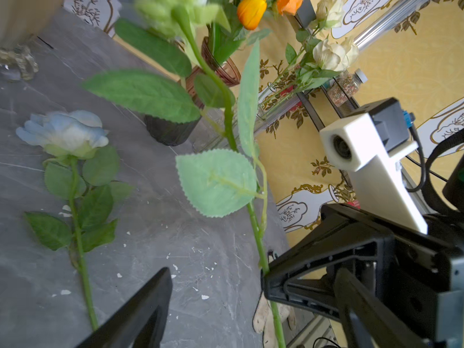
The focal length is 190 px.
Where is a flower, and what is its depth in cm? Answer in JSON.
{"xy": [72, 133], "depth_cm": 25.5}
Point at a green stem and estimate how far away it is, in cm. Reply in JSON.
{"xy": [74, 158], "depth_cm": 27.5}
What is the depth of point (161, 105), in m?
0.099
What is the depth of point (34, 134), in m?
0.248
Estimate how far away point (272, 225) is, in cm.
64.8
